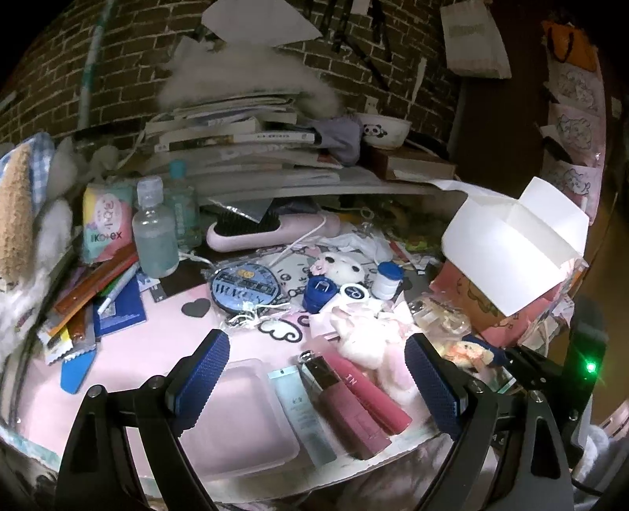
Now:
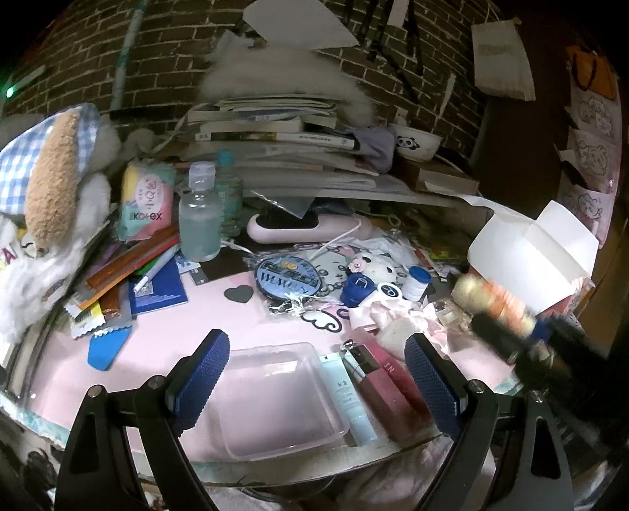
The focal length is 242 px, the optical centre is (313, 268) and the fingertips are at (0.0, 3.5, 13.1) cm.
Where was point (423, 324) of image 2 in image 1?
[392, 327]
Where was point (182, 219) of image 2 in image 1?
[137, 237]
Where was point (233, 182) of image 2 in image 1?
[188, 192]
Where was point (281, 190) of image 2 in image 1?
[238, 194]
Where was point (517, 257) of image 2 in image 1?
[496, 243]
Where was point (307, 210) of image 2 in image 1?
[265, 213]
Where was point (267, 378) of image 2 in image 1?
[218, 397]
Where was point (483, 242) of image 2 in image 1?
[457, 230]
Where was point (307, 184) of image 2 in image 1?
[265, 185]
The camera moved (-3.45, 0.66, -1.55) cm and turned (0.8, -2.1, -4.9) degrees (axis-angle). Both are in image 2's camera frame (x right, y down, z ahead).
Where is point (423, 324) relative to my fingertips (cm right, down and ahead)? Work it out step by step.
Match in image 1: (392, 327)
Lens distortion: too large to triangulate
Depth by eye ≈ 21.5 cm
Right of the camera ≈ 10.7 cm
Down from the camera ≈ 5.5 cm
Offset = (right, down, depth) - fingertips = (10.7, 5.5, 21.5) - (0.0, 3.5, 13.1) = (10.7, 2.0, 8.4) cm
Between the fingers? no
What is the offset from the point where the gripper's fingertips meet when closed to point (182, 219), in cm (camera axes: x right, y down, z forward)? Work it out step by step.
Match in image 1: (137, 237)
Lens distortion: too large to triangulate
Depth by eye ≈ 21.8 cm
Right of the camera ≈ -13.5 cm
Down from the camera ≈ -4.9 cm
Offset = (right, down, depth) - fingertips = (-13.5, -4.9, 21.8) - (0.0, 3.5, 13.1) = (-13.5, -8.4, 8.7) cm
Between the fingers? no
